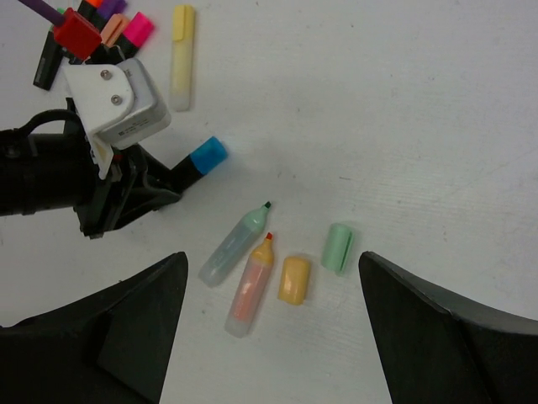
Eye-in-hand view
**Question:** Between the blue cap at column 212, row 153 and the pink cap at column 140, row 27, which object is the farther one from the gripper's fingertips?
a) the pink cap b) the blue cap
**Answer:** a

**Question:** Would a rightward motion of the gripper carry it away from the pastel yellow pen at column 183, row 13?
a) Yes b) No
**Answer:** a

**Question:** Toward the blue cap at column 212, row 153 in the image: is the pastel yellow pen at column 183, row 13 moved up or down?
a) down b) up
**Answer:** a

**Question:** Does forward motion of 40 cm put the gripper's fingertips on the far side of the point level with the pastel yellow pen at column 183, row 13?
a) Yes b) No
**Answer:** a

